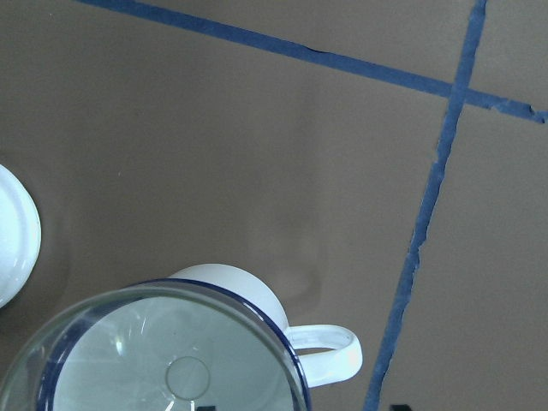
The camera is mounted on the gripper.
Between pixel (334, 249) and pixel (74, 321), the one that lies farther from the camera is pixel (334, 249).
Seen from the camera, pixel (110, 116) lies at a depth of 25.8cm.
The distance separating pixel (47, 137) and pixel (187, 141) is roughly 9.2cm.
Pixel (47, 137) appears at a camera distance of 25.8cm.
From the viewpoint of this photo, pixel (55, 359) is 16.1cm away.
Pixel (56, 224) sits 25.8cm from the camera.
